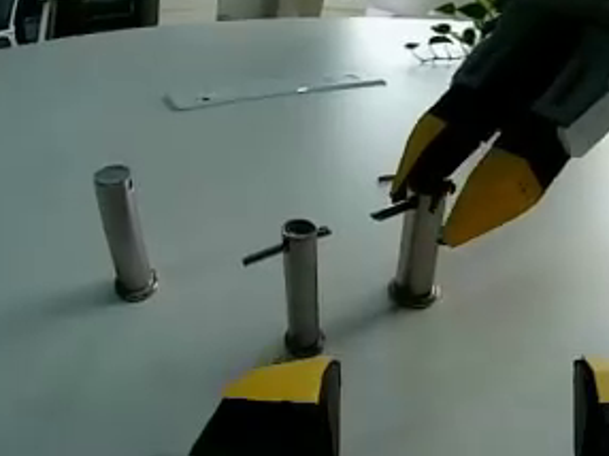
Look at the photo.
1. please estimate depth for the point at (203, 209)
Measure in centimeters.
Somewhere near 30.1 cm.
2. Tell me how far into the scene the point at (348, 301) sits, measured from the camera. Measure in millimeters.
I'd say 229 mm.
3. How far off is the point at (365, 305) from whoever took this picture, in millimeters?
Estimated at 226 mm.
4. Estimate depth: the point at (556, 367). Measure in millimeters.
The camera is 182 mm from the point at (556, 367).
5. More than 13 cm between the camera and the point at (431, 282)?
yes
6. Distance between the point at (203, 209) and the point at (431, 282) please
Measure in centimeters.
Best guess: 15.9 cm.
